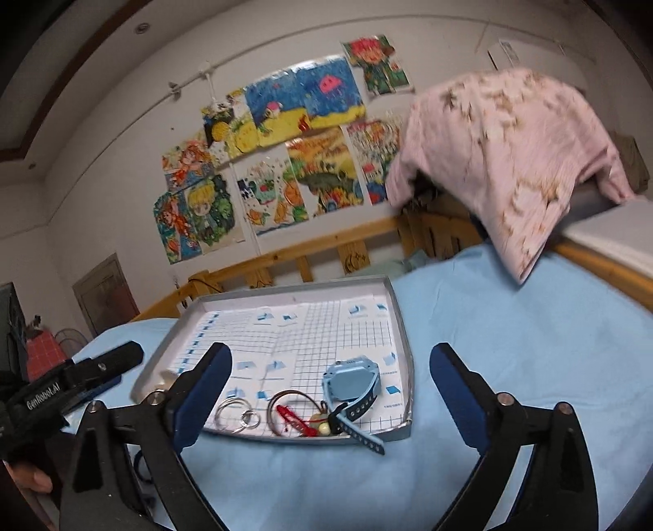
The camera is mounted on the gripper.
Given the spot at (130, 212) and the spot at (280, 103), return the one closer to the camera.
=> The spot at (280, 103)
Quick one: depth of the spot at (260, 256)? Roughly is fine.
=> 1134 mm
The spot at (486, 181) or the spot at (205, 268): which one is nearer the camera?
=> The spot at (486, 181)
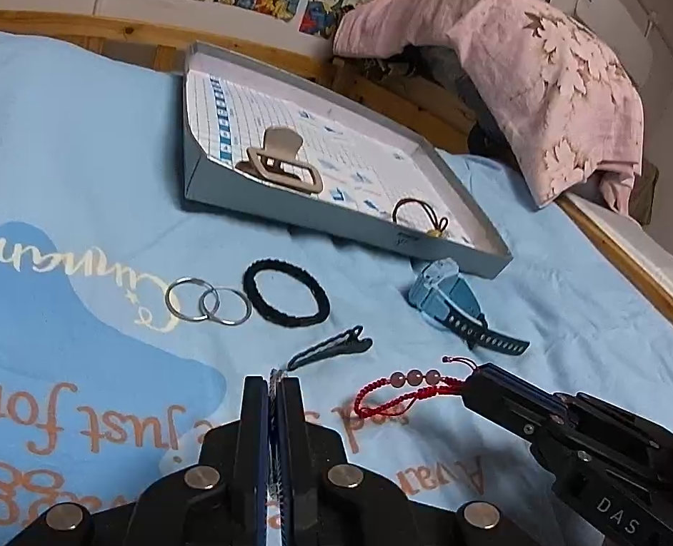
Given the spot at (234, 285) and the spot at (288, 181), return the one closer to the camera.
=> The spot at (234, 285)
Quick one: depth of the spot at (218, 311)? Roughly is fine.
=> 239 mm
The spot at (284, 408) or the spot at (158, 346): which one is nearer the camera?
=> The spot at (284, 408)
